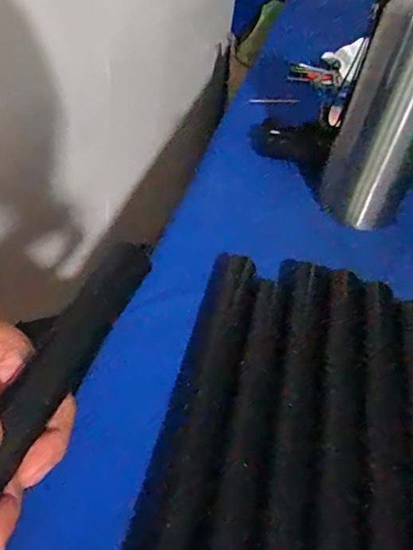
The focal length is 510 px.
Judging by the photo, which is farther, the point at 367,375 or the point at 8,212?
the point at 8,212

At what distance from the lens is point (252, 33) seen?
1093 mm

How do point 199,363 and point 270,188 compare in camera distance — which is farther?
point 270,188

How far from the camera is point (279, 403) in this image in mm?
312

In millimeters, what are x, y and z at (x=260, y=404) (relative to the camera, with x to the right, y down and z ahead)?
(32, 76, 312)

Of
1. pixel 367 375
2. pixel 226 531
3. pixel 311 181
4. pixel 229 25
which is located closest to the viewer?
pixel 226 531

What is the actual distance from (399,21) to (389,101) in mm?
54

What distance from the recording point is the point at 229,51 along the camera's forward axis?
1196 mm

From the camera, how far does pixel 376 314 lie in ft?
1.165

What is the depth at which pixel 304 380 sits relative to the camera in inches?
12.60

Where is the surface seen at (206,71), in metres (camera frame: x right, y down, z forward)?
(-0.001, -0.470, 1.141)

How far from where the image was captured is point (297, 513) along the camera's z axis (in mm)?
276

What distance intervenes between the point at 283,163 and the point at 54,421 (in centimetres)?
35.7

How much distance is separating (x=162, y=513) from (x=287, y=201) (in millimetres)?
329

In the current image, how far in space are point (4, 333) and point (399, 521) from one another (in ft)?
0.721

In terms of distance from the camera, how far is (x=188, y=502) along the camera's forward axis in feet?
0.899

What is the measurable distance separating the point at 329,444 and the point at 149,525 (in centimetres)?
10.7

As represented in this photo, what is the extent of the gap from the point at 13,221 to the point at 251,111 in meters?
0.364

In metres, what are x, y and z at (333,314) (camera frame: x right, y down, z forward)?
(0.085, 0.025, 0.348)

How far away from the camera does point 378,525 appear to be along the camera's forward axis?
0.892ft

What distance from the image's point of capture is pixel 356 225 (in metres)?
0.450

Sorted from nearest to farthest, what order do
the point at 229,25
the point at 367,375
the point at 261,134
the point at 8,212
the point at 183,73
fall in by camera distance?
the point at 367,375
the point at 261,134
the point at 8,212
the point at 183,73
the point at 229,25

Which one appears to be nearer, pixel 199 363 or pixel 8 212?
pixel 199 363
